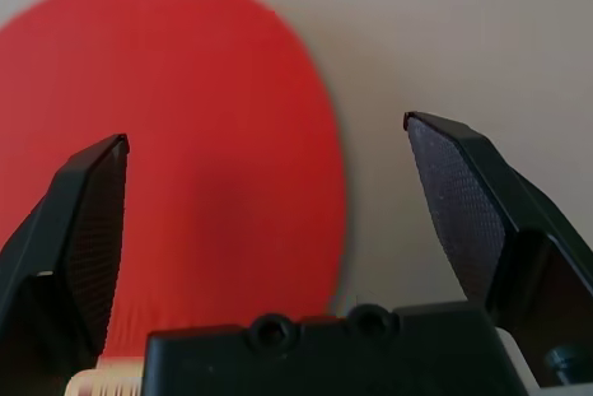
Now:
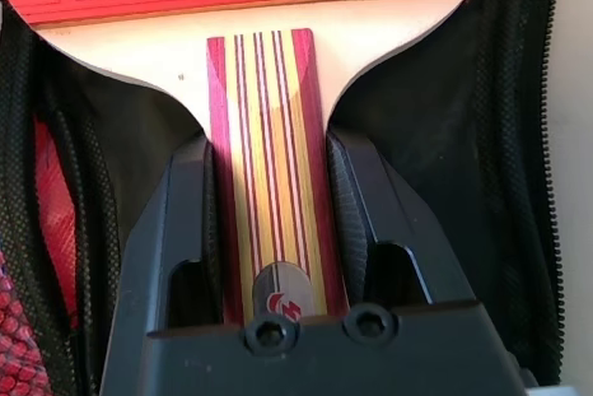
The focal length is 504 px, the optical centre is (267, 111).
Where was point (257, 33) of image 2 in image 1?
out of view
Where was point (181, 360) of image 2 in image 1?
on the gripper
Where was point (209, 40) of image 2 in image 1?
out of view
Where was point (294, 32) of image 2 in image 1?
out of view
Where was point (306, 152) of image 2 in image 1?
out of view
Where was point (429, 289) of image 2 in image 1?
on the gripper
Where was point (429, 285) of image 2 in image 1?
on the gripper
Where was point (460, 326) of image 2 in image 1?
on the gripper
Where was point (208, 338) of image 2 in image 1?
on the gripper
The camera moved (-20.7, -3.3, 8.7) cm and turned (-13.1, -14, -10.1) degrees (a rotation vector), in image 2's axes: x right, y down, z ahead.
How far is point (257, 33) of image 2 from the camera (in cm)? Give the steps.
Match in image 1: out of view, so can't triangulate
Depth ≈ 12.1 cm
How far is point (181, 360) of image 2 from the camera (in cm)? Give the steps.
Match in image 1: it moves with the camera, so can't triangulate
Depth ≈ 6.1 cm
